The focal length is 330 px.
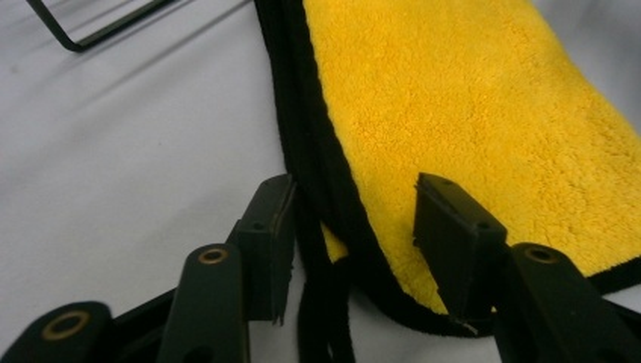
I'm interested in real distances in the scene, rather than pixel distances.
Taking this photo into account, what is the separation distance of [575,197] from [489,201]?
0.036 meters

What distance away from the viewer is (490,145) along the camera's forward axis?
13.6 centimetres

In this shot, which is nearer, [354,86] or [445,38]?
[354,86]

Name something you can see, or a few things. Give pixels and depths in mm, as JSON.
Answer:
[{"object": "black hem", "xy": [303, 152], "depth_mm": 127}]

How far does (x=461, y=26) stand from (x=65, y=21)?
19.0 centimetres

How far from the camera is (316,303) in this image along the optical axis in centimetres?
11.0

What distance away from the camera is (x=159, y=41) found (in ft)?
0.498

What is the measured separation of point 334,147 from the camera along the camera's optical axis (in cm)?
12.5

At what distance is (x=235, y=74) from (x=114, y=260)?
9.1 centimetres

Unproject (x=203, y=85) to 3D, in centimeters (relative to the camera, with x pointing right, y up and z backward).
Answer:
(-5.1, 4.2, -14.4)

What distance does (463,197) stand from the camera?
83 mm

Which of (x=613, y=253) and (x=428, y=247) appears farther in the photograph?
(x=613, y=253)

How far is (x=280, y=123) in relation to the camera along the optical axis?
0.137m

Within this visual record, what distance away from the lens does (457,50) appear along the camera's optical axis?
0.158m

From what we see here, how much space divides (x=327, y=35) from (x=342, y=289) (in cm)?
10.9

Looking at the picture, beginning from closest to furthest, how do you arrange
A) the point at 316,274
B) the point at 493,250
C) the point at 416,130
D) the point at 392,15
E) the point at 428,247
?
the point at 493,250 < the point at 428,247 < the point at 316,274 < the point at 416,130 < the point at 392,15

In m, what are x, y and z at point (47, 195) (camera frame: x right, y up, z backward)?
(-0.096, -0.005, -0.115)

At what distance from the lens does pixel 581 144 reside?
142mm
